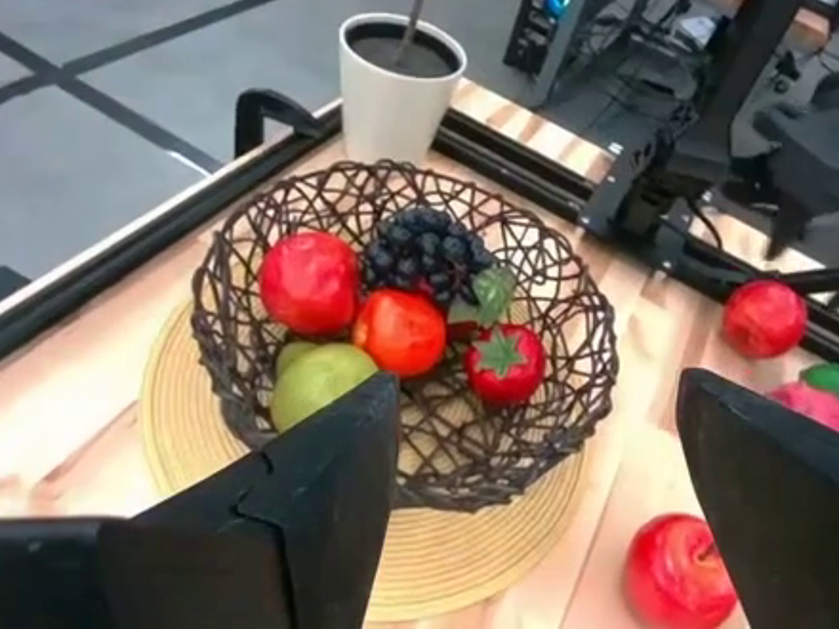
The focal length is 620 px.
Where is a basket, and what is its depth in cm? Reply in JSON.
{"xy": [401, 324], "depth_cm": 47.5}
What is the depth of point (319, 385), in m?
0.418
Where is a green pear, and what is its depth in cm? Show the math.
Location: (321, 380)
Opposite edges: (271, 396), (353, 347)
Span in the image = sqrt((353 - 271)**2 + (396 - 347)**2) = 96 px
True span ~ 6.4 cm
Depth = focal length * true span / span in the image = 620 * 6.4 / 96 = 41.3 cm
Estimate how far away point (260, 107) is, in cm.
69.1
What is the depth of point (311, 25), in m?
2.723
